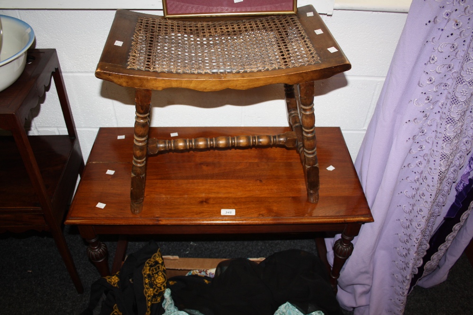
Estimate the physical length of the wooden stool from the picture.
0.55 m

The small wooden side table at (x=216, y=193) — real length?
0.72 m

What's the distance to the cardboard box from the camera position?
1.64 m

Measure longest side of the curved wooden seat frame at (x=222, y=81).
0.54 m

